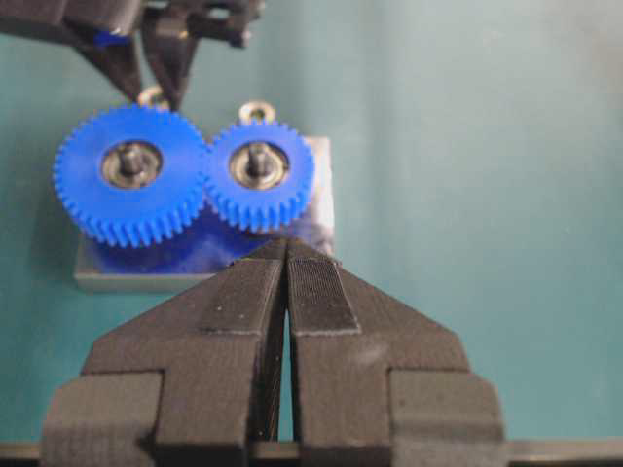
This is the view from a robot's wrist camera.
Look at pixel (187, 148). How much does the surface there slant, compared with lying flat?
3 deg
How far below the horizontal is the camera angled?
61 deg
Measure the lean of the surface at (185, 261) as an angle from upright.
87 deg
